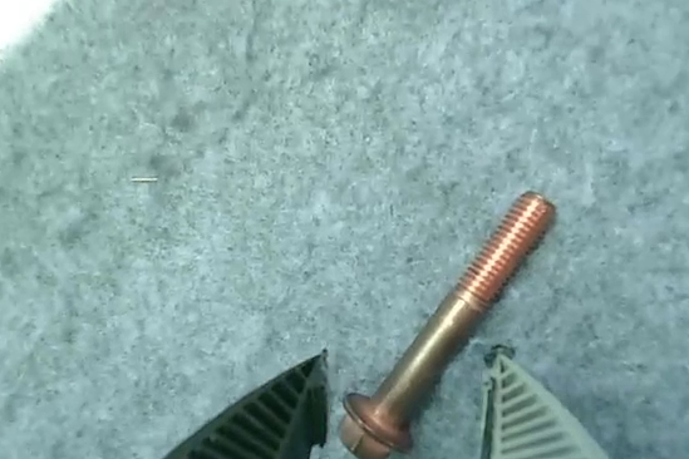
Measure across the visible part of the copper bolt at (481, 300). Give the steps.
Real span ~ 7.4 cm
Edge pixels: (352, 451), (552, 219)
Span in pixels = sqrt((552 - 352)**2 + (451 - 219)**2) = 306 px
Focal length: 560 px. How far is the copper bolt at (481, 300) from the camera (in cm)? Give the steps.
Depth = focal length * real span / span in pixels = 560 * 7.4 / 306 = 13.5 cm
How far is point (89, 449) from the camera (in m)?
0.169
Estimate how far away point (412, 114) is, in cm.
14.0
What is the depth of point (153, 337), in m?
0.161
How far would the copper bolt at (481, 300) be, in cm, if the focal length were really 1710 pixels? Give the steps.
Depth = focal length * real span / span in pixels = 1710 * 7.4 / 306 = 41.4 cm
